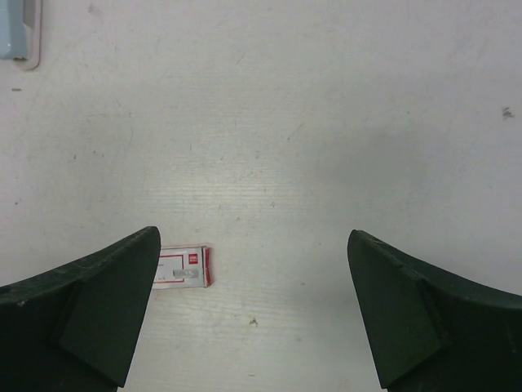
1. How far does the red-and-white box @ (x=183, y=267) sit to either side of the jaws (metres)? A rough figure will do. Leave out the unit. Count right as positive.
-0.07
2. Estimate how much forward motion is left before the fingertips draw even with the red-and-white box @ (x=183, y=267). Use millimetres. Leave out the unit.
65
